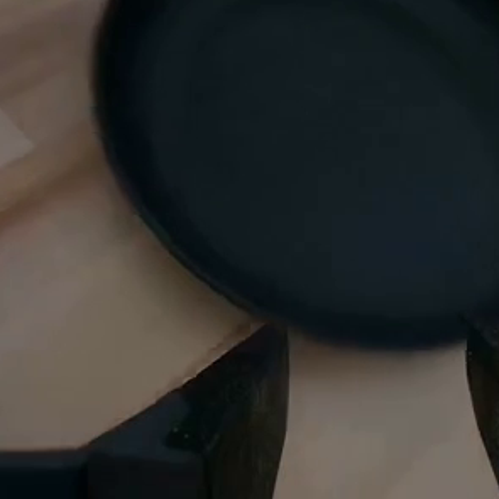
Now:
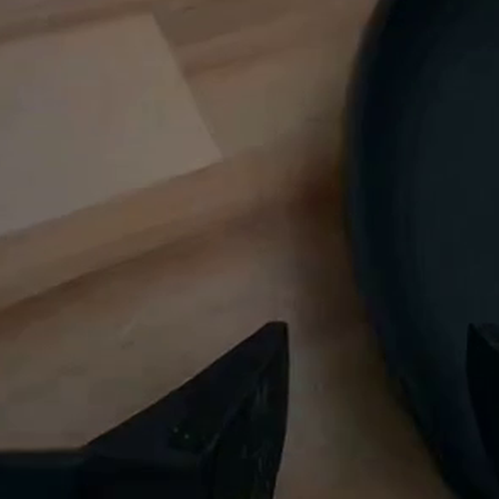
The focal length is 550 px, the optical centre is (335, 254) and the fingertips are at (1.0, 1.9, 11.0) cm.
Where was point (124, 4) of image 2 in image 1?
out of view
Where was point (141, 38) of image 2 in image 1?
out of view
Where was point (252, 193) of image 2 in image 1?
[65, 164]
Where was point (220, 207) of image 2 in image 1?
[42, 176]
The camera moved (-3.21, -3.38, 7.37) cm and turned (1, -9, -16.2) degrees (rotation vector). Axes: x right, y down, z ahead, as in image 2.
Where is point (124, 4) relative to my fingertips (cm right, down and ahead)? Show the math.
Same point in image 1: out of view, so can't triangulate
Depth ≈ 12.5 cm
Right of the camera = (x − centre x) × depth ÷ focal length = (124 − 335) × 12.5 ÷ 550 = -4.8 cm
Down from the camera = (y − centre y) × depth ÷ focal length = (4 − 254) × 12.5 ÷ 550 = -5.7 cm
Offset = (right, down, depth) − fingertips = (-4.8, -5.7, 12.5) − (1.0, 1.9, 11.0) = (-5.8, -7.6, 1.5) cm
Between the fingers? no
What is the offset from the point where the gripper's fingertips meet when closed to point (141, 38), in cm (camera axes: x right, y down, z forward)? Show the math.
Same point in image 1: out of view, so can't triangulate
Depth ≈ 12.4 cm
Right of the camera = (x − centre x) × depth ÷ focal length = (141 − 335) × 12.4 ÷ 550 = -4.4 cm
Down from the camera = (y − centre y) × depth ÷ focal length = (38 − 254) × 12.4 ÷ 550 = -4.9 cm
Offset = (right, down, depth) − fingertips = (-4.4, -4.9, 12.4) − (1.0, 1.9, 11.0) = (-5.4, -6.8, 1.4) cm
Between the fingers? no
